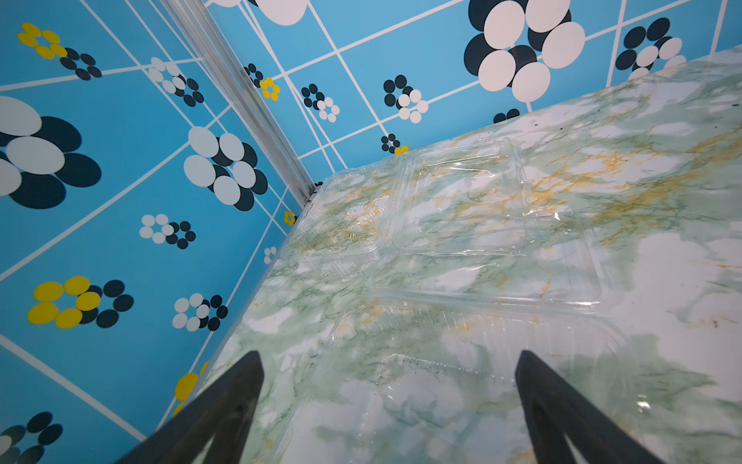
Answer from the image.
### The lid at pixel (410, 392): how far above or below the gripper axis, as the wrist camera sees it? (Unit: centimeters) Round it. Use a full sentence.
In the wrist camera image, the vertical offset of the lid at pixel (410, 392) from the gripper's pointing line is 11 cm down.

### For alignment with the lid at pixel (410, 392), is a rightward move of the end effector required? (Y/N)
Y

### Is the lid at pixel (410, 392) still farther away than 10 cm along the line the tool tip is pointing? (Y/N)
N

